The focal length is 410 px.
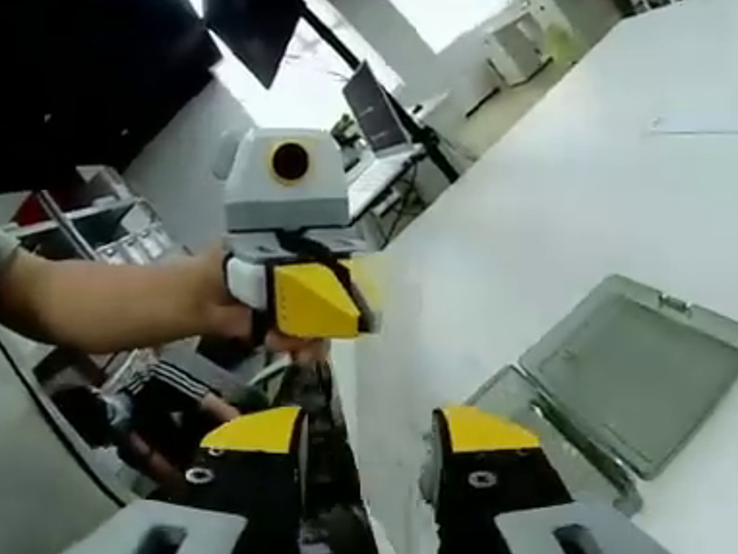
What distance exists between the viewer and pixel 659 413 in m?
0.208

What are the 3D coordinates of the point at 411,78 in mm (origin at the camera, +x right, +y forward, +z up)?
(520, 4382, 2316)

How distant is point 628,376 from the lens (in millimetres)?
249

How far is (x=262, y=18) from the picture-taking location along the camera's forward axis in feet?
2.682

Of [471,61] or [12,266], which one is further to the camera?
[471,61]

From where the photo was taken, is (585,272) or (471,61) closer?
(585,272)

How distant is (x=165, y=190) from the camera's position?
412.6cm

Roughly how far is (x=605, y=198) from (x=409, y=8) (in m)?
4.805

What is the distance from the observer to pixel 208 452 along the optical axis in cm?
8.1

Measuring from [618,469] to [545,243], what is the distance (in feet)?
1.146

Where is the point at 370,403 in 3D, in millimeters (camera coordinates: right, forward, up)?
(3, 506, -163)

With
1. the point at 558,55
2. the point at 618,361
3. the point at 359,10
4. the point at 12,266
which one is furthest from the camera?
the point at 359,10

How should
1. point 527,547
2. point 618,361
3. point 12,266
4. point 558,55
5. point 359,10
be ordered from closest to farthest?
point 527,547 → point 618,361 → point 12,266 → point 558,55 → point 359,10

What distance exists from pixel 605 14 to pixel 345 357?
4.304 m

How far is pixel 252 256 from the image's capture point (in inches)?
7.73

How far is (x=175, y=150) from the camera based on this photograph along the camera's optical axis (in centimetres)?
403.3

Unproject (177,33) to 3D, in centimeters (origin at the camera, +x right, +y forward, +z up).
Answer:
(-179.2, 299.8, 222.0)

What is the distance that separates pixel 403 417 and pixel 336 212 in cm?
27.9

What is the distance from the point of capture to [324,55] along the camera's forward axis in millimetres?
3950

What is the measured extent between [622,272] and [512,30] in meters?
4.737

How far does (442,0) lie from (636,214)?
196.76 inches

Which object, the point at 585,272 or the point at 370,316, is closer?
the point at 370,316

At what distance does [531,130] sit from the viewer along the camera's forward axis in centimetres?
81.5
